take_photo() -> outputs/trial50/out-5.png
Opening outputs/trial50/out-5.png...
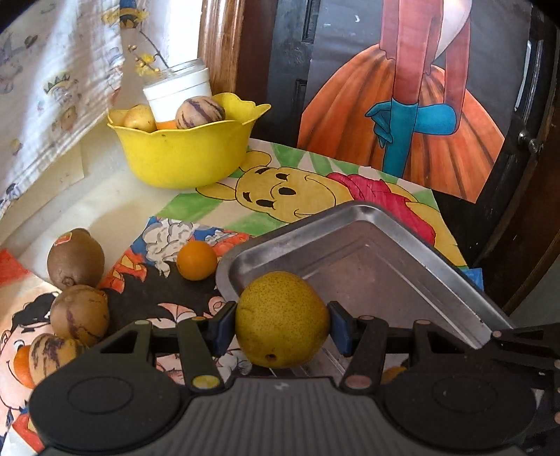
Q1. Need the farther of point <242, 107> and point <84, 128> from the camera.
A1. Point <242, 107>.

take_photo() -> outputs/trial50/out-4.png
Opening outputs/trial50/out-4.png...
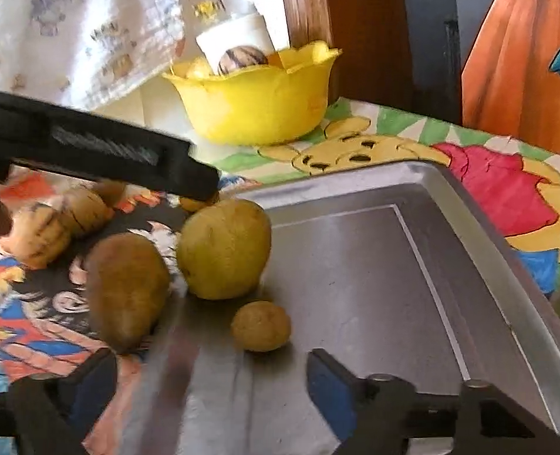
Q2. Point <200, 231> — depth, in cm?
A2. 25.5cm.

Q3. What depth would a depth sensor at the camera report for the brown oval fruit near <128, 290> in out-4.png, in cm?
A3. 22.7cm.

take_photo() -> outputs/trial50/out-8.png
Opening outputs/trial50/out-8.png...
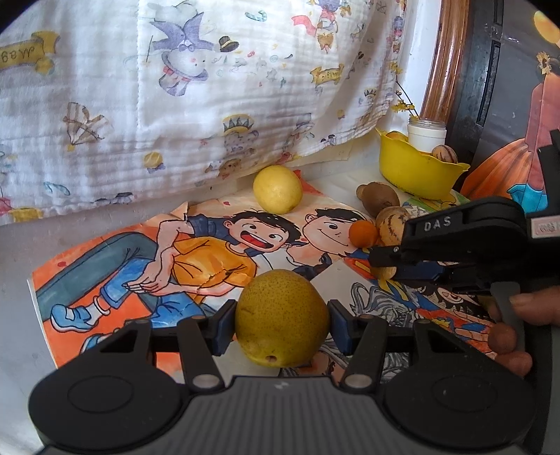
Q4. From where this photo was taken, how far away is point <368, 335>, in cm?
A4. 8.4cm.

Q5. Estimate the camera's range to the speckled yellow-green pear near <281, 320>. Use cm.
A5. 12.0cm.

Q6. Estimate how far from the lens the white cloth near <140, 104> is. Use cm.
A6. 13.9cm.

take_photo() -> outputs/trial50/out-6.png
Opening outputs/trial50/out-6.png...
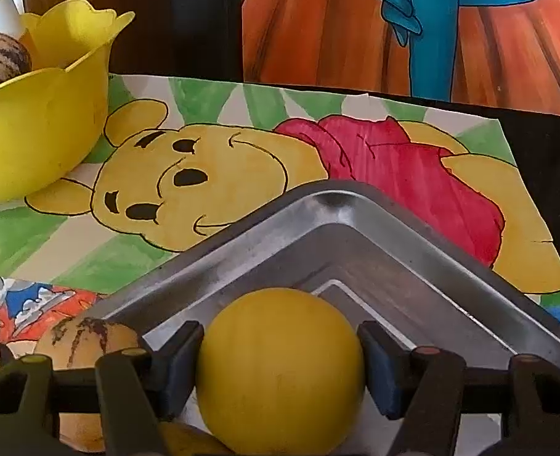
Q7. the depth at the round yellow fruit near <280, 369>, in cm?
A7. 11.5cm.

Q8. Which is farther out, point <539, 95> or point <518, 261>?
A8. Point <539, 95>.

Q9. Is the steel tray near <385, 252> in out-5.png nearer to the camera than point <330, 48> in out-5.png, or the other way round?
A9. The steel tray near <385, 252> in out-5.png.

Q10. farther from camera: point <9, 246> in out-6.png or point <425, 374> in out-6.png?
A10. Point <9, 246> in out-6.png.

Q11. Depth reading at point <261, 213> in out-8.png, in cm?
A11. 30.7cm.

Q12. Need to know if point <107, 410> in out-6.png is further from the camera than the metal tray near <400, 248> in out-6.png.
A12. No.

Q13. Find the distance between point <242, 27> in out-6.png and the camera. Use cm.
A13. 59.0cm.

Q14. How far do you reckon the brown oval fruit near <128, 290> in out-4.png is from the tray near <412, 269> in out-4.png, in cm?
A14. 16.7cm.

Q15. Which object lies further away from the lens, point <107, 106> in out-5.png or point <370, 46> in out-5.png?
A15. Point <370, 46> in out-5.png.

